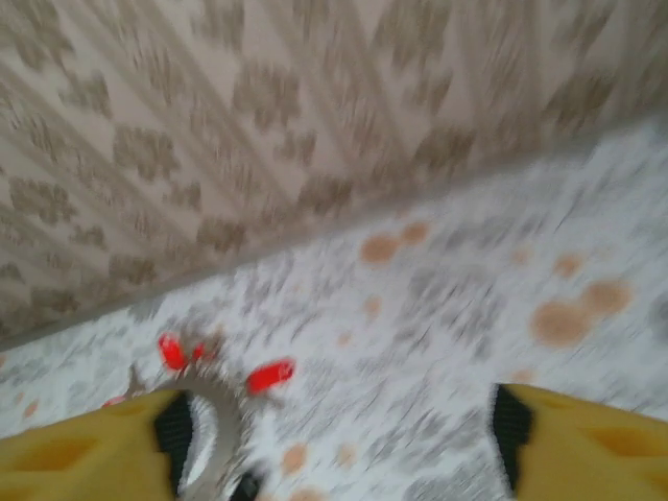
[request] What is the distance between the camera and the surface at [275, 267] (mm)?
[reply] Maybe 472 millimetres.
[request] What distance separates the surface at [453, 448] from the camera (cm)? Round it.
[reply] I'd estimate 29 centimetres.
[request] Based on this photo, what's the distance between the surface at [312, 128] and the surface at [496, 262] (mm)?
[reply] Somewhere around 219 millimetres.
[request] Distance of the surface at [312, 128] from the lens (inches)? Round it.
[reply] Looks like 16 inches.
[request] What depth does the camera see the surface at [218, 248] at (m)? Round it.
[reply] Somewhere near 0.53 metres.
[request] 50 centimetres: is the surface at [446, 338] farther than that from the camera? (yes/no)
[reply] no
